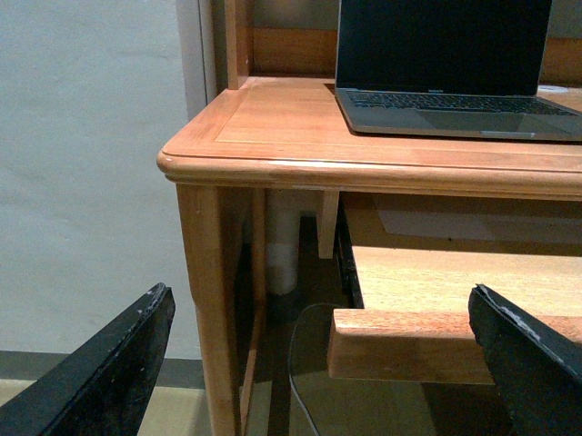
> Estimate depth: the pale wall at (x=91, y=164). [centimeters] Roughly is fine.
Roughly 61 cm.
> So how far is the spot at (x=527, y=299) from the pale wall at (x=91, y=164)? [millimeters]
Roughly 638 mm.
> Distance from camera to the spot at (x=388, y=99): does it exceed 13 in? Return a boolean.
True
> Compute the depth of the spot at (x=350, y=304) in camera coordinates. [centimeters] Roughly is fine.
Roughly 29 cm.
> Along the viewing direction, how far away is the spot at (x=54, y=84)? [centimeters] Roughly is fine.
Roughly 55 cm.
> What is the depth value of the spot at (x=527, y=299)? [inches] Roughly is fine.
Roughly 11 in.
